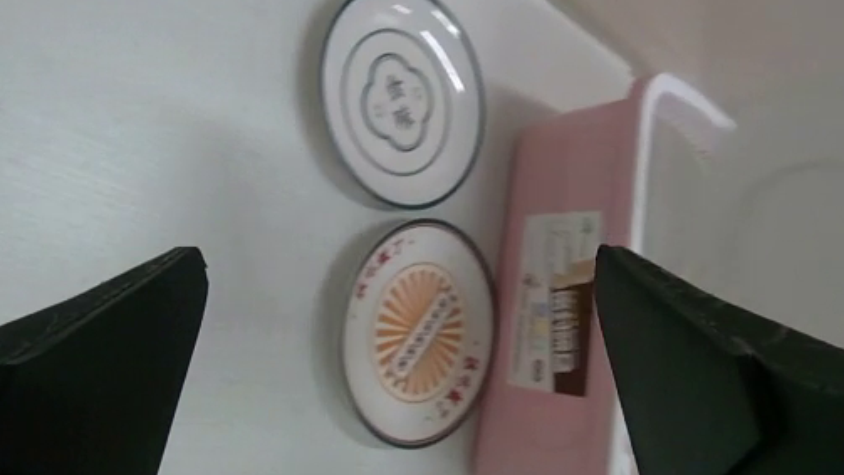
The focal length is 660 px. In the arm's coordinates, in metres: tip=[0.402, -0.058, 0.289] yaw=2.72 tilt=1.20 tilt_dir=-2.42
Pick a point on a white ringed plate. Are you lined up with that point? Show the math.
White ringed plate: at (400, 91)
Spot straight below the gripper: (31, 268)
Offset right in the image ≈ 0.257 m
Offset up in the image ≈ 0.140 m
Image right, in the arm's axes = (cos(yaw), sin(yaw)) = (cos(2.72), sin(2.72)) = (-0.912, 0.409)
Image up, in the arm's axes = (-sin(yaw), cos(yaw)) = (-0.409, -0.912)
Move = offset right × image right + offset up × image up = 0.257 × (-0.912, 0.409) + 0.140 × (-0.409, -0.912) = (-0.292, -0.023) m
Goal = tip + move = (0.402, -0.058) + (-0.292, -0.023) = (0.110, -0.081) m
Length of the move = √((-0.292)² + (-0.023)²) = 0.293 m
Lined up (within 0.02 m)? 0.293 ≥ 0.02, so no
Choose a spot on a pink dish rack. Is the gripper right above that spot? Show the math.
Pink dish rack: at (559, 430)
Spot straight below the gripper: (31, 268)
Offset right in the image ≈ 0.354 m
Offset up in the image ≈ -0.129 m
Image right, in the arm's axes = (cos(yaw), sin(yaw)) = (cos(2.72), sin(2.72)) = (-0.912, 0.409)
Image up, in the arm's axes = (-sin(yaw), cos(yaw)) = (-0.409, -0.912)
Move = offset right × image right + offset up × image up = 0.354 × (-0.912, 0.409) + (-0.129) × (-0.409, -0.912) = (-0.270, 0.262) m
Goal = tip + move = (0.402, -0.058) + (-0.270, 0.262) = (0.132, 0.204) m
Length of the move = √((-0.270)² + 0.262²) = 0.376 m
Lined up (within 0.02 m)? 0.376 ≥ 0.02, so no
